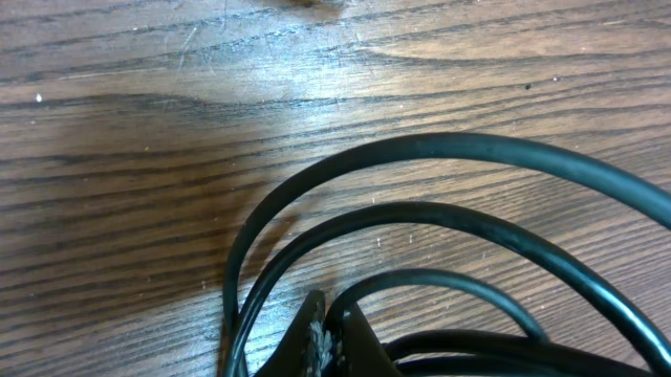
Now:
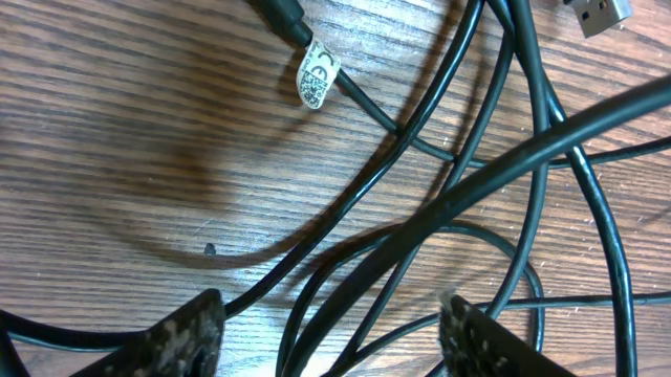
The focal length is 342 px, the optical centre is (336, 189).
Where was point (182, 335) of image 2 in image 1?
on the gripper
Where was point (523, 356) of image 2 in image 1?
on the gripper
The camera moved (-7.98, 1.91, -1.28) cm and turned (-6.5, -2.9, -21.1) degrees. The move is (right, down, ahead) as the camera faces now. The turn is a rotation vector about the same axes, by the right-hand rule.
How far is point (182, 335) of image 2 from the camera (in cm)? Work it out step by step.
Same point in image 1: it moves with the camera, so can't triangulate
Depth by eye: about 7.1 cm
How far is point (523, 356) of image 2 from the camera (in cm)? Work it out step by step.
Same point in image 1: it moves with the camera, so can't triangulate
Depth by eye: about 6.0 cm
